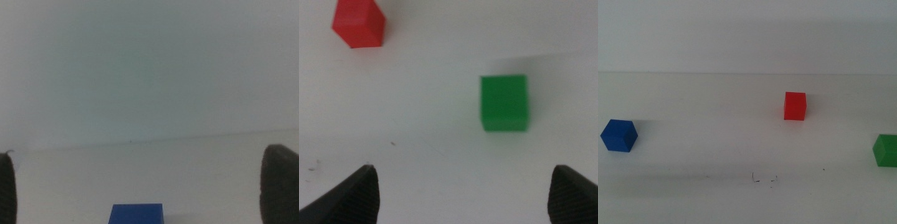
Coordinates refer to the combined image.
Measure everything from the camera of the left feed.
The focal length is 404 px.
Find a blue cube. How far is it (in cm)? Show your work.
Location: (136, 217)
Edges: (109, 219), (163, 219)
Span in the image = 163 - 109 = 54 px
Actual span ≈ 5.2 cm
Depth = focal length · actual span / span in the image = 404 · 5.2 / 54 = 38.9 cm
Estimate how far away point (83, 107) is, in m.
0.644
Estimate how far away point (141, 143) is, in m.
0.656
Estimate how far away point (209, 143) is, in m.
0.632
